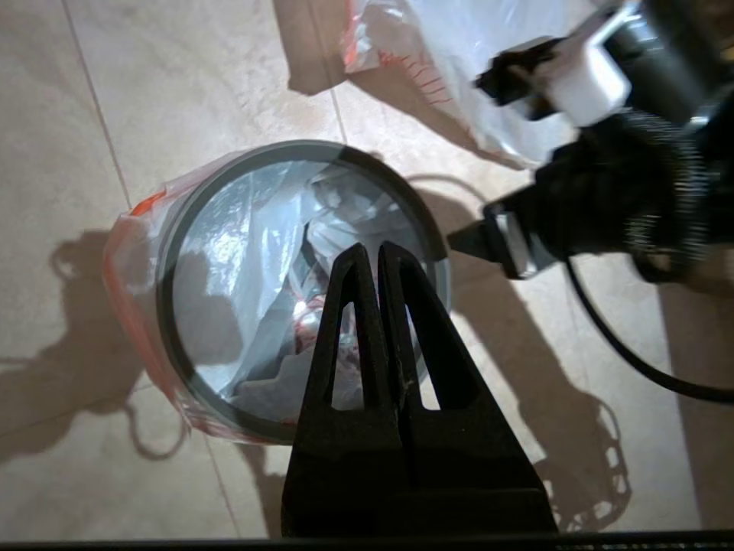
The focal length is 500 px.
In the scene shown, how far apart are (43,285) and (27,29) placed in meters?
0.322

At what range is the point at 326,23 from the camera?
70.4 cm

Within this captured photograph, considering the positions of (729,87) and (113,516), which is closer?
(729,87)

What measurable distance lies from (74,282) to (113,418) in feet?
0.617

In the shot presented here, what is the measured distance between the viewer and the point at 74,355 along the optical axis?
0.621m

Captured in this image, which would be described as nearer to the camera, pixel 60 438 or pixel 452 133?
pixel 60 438

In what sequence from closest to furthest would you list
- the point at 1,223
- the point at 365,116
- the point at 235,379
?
the point at 235,379
the point at 1,223
the point at 365,116

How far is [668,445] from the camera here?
0.931 meters

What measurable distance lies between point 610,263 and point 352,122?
1.634ft

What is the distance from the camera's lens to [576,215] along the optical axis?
0.250 metres

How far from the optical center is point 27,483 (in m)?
0.611

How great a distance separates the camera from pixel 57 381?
0.616 meters

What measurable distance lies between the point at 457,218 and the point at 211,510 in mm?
559

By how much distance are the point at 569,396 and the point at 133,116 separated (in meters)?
0.800

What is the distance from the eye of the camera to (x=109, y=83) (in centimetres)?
62.5

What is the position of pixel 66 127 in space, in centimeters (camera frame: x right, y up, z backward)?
(-38.5, 19.0, -61.2)

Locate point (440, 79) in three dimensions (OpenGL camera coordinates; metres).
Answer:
(0.072, 0.197, -0.510)

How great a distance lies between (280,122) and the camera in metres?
0.689

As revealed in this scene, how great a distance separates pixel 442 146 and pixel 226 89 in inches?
12.65

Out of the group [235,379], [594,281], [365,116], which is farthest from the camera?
[594,281]

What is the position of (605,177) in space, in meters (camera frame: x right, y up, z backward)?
(0.106, 0.044, -0.233)

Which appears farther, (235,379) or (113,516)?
(113,516)

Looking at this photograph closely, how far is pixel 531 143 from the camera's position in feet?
2.326
